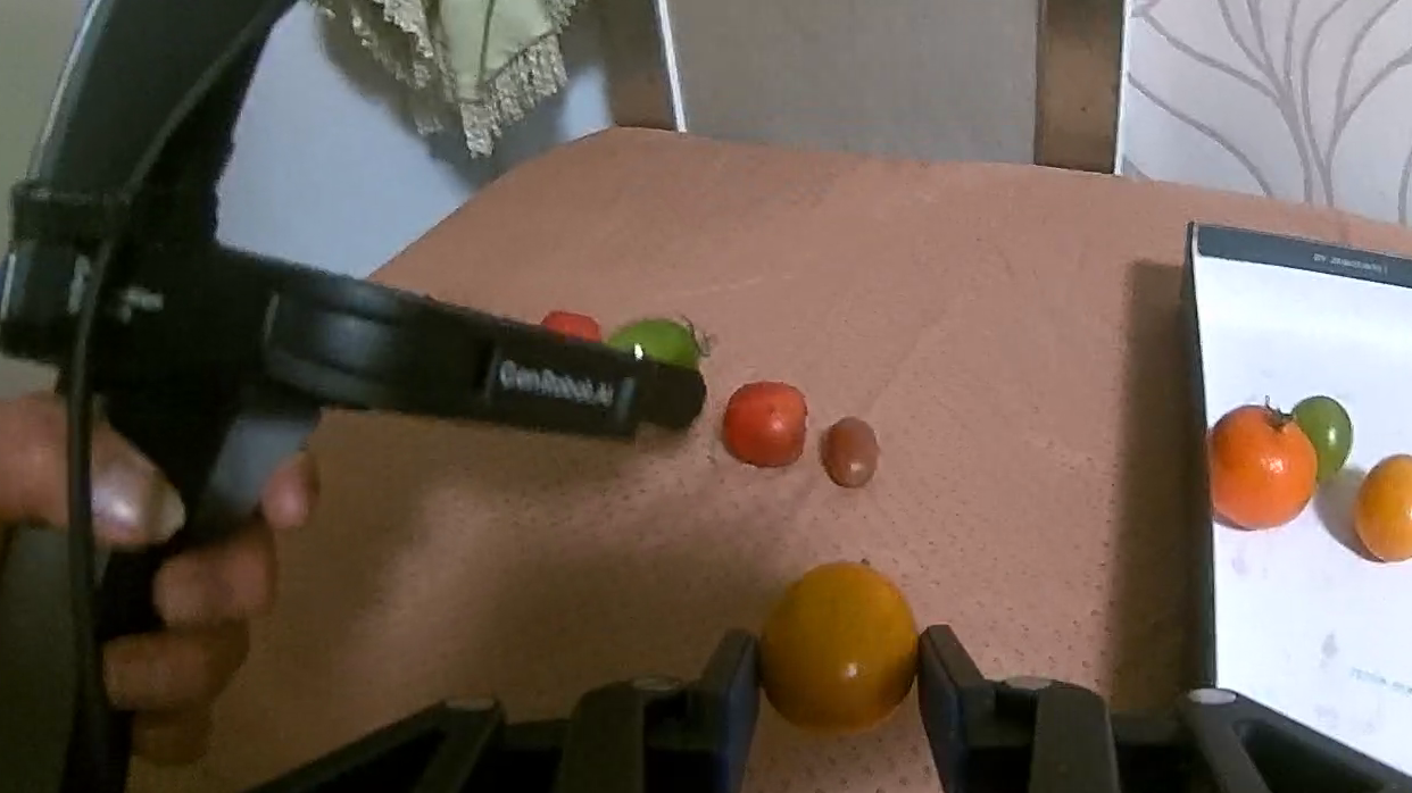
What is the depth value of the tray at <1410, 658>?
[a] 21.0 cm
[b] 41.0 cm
a
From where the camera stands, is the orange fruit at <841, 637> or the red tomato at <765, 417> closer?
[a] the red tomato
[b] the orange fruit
b
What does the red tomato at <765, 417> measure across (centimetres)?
2.9 cm
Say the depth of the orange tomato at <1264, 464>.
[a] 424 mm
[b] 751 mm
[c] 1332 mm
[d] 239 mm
d
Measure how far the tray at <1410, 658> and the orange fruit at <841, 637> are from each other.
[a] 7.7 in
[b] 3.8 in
a
